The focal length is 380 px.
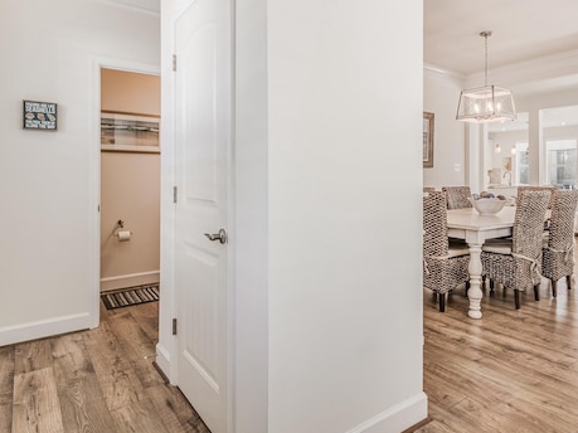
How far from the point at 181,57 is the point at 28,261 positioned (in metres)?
1.94

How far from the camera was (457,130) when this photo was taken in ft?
19.8

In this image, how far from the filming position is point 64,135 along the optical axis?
9.97 feet

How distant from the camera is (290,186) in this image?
134cm

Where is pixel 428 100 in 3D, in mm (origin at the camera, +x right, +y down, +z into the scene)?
(2131, -1772, 5522)

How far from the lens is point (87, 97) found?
3.08 meters

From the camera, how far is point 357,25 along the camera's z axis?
147cm

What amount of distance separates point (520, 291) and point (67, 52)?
4.19 meters

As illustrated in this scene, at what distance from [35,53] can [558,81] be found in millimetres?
6307

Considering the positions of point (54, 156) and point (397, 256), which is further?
point (54, 156)

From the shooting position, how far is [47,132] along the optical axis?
9.76 feet

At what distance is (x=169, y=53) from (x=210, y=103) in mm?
779

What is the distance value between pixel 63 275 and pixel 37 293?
0.64 feet

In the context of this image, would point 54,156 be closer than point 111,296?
Yes

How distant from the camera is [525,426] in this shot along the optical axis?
171 cm

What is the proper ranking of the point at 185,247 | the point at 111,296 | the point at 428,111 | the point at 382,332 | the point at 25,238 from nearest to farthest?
the point at 382,332 < the point at 185,247 < the point at 25,238 < the point at 111,296 < the point at 428,111

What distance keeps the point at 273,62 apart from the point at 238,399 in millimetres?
1280

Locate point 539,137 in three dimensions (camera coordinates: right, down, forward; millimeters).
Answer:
(4456, -1396, 6280)

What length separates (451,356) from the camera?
7.89 ft

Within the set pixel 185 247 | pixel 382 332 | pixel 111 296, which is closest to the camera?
pixel 382 332

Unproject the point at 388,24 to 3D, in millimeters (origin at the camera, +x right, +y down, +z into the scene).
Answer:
(431, -830, 1571)

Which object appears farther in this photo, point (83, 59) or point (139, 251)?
point (139, 251)

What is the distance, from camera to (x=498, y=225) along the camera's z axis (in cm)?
303
